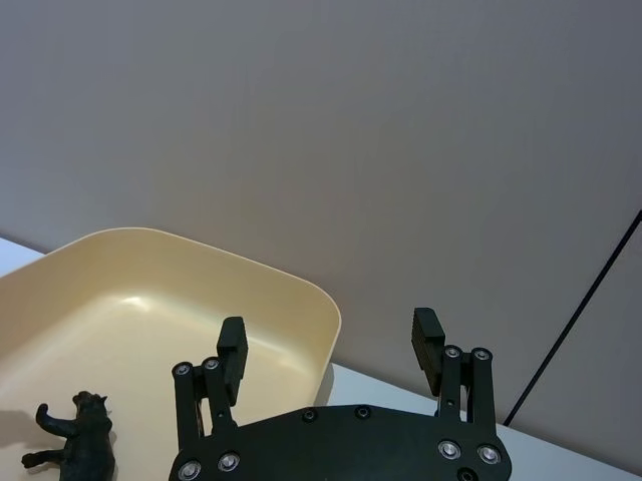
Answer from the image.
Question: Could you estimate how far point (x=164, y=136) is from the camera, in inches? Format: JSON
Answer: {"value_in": 14}

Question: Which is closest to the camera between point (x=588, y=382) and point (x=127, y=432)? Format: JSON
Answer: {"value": "point (x=127, y=432)"}

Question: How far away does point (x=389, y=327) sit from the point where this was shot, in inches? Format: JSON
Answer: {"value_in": 15}

